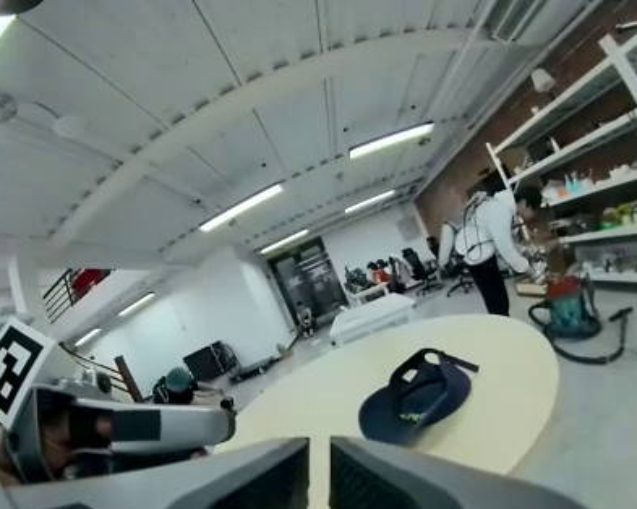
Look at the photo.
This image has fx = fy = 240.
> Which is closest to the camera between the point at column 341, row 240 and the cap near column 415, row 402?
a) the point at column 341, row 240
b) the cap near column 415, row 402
b) the cap near column 415, row 402
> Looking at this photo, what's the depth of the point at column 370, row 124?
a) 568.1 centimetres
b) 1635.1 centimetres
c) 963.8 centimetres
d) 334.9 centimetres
d) 334.9 centimetres
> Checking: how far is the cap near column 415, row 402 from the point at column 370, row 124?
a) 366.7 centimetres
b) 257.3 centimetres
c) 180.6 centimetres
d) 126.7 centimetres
a) 366.7 centimetres
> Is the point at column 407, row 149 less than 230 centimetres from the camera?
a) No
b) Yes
a) No
